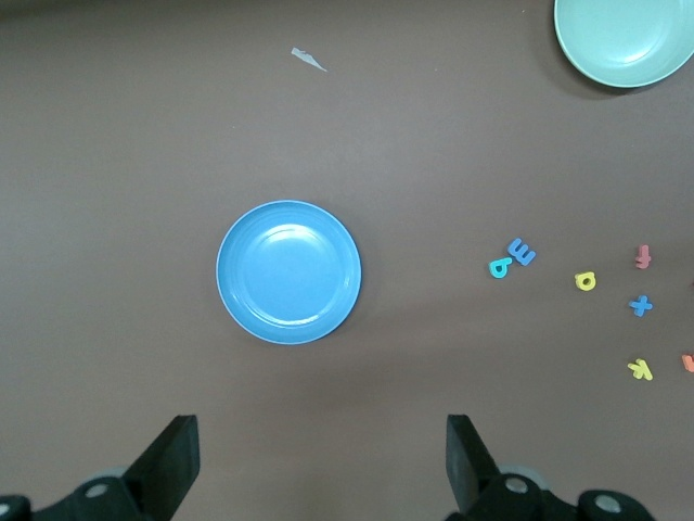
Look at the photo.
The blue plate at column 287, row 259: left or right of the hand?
Going by the photo, left.
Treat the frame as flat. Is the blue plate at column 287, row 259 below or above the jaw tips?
The blue plate at column 287, row 259 appears above the jaw tips in the frame.
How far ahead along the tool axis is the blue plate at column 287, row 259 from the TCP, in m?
About 0.430 m.
